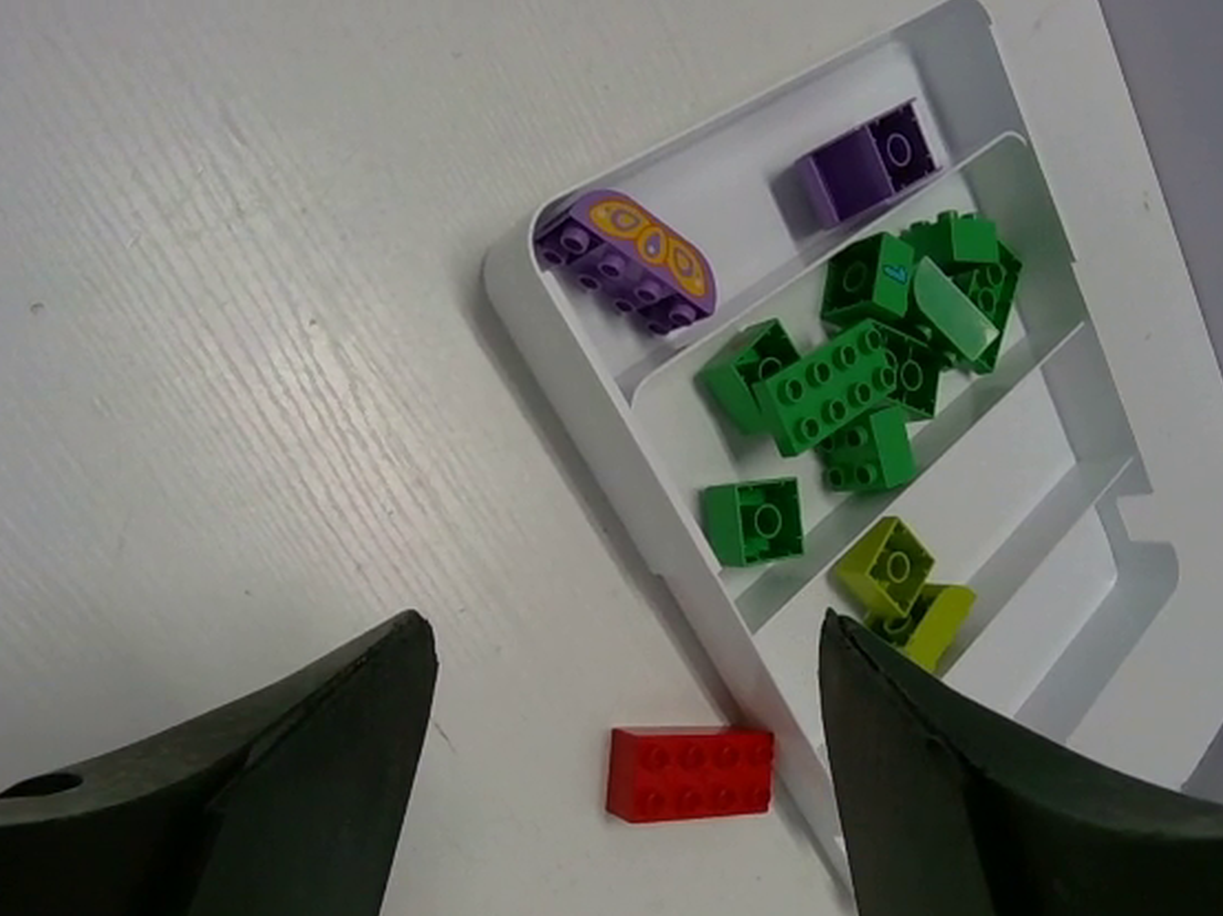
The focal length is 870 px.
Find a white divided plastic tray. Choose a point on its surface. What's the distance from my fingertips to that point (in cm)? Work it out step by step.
Where the fingertips would meet: at (624, 632), depth: about 14.9 cm
White divided plastic tray: at (1025, 455), depth: about 45.8 cm
Forward = object depth - fingertip depth = 45.8 - 14.9 = 30.9 cm
Right of the fingertips: about 20.0 cm
Down from the fingertips: about -5.9 cm
Total distance = sqrt(forward^2 + right^2 + down^2) = sqrt(30.9^2 + 20.0^2 + (-5.9)^2) = 37.3 cm
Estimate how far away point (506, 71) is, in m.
0.31
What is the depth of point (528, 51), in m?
0.31
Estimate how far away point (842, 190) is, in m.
0.35
